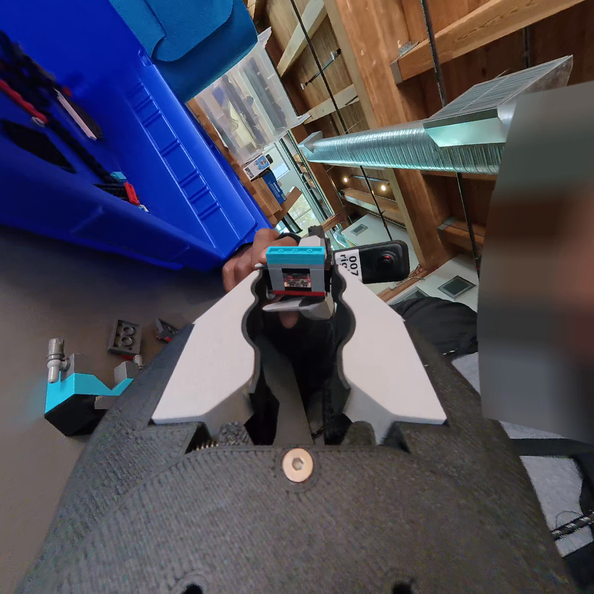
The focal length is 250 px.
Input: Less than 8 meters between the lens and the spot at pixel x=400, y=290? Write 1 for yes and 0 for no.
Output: 1
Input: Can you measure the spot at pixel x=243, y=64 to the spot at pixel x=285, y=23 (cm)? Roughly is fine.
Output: The direct distance between the spot at pixel x=243, y=64 and the spot at pixel x=285, y=23 works out to 539 centimeters.
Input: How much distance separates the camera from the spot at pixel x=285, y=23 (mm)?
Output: The spot at pixel x=285, y=23 lies at roughly 4833 millimeters from the camera.
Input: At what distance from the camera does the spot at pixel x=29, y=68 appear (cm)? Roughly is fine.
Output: The spot at pixel x=29, y=68 sits 23 centimeters from the camera.
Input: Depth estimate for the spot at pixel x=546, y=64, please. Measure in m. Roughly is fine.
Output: The camera is separated from the spot at pixel x=546, y=64 by 1.49 meters.
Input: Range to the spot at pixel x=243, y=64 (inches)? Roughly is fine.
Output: The spot at pixel x=243, y=64 appears at a camera distance of 52 inches.
